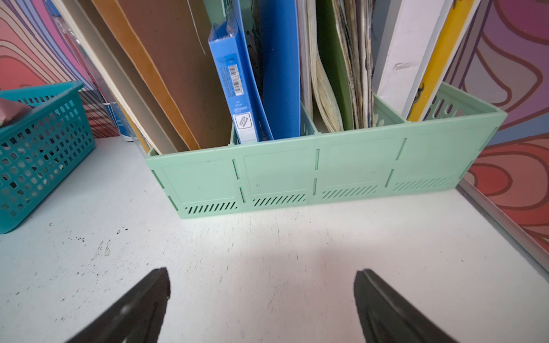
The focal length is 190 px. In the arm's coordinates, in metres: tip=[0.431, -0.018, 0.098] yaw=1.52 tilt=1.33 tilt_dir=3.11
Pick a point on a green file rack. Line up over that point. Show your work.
Green file rack: pixel (296, 175)
Spot straight below the gripper: (276, 330)
Offset right in the picture ≈ 0.027 m
Offset up in the picture ≈ 0.111 m
Picture right, in the arm's axes = (cos(yaw), sin(yaw)) = (cos(1.52), sin(1.52)) = (0.051, 0.999)
Picture up, in the arm's axes = (-sin(yaw), cos(yaw)) = (-0.999, 0.051)
Move = offset right × picture right + offset up × picture up = 0.027 × (0.051, 0.999) + 0.111 × (-0.999, 0.051) = (-0.110, 0.033) m
New position = tip + move = (0.431, -0.018) + (-0.110, 0.033) = (0.321, 0.015) m
Distance to move = √((-0.110)² + 0.033²) = 0.115 m
Lined up before moving (within 0.02 m)? 0.115 ≥ 0.02, so no
